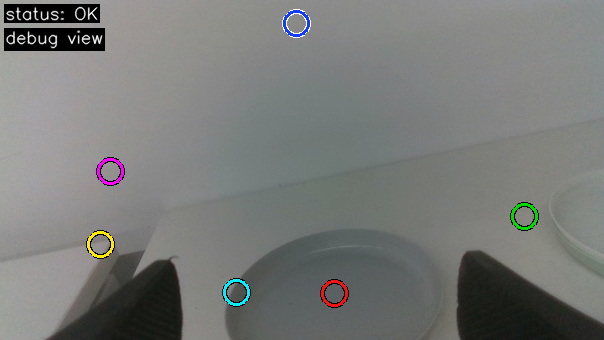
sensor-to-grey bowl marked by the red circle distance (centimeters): 42
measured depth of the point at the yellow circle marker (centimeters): 61
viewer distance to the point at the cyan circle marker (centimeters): 43
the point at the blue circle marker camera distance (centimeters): 57
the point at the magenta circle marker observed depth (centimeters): 63
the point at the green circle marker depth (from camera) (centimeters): 47
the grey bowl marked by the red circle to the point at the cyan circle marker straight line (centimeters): 9
